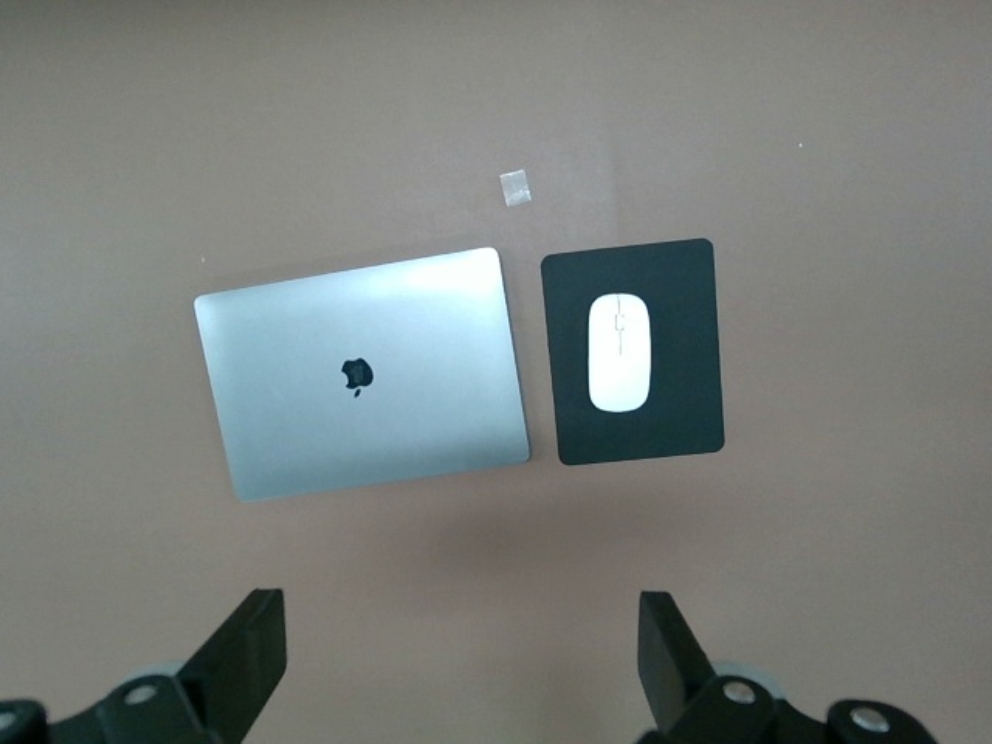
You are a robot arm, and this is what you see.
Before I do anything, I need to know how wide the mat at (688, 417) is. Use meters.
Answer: The mat at (688, 417): about 0.162 m.
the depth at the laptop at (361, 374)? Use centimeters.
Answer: Roughly 58.2 cm from the viewpoint.
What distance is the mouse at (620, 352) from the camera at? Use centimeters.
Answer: Depth: 58.0 cm.
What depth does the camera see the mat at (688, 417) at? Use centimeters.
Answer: The mat at (688, 417) sits about 58.6 cm away.
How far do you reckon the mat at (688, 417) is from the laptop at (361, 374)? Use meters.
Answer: ~0.321 m
